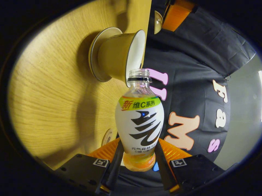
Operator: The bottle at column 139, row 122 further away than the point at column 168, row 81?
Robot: No.
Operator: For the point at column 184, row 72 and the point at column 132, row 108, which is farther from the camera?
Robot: The point at column 184, row 72.
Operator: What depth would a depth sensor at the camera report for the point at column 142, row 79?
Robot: 8.5 cm.
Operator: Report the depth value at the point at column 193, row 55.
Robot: 63.2 cm.
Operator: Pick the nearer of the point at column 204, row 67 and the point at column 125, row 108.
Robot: The point at column 125, row 108.
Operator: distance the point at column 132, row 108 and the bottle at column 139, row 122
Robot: 1.6 cm.
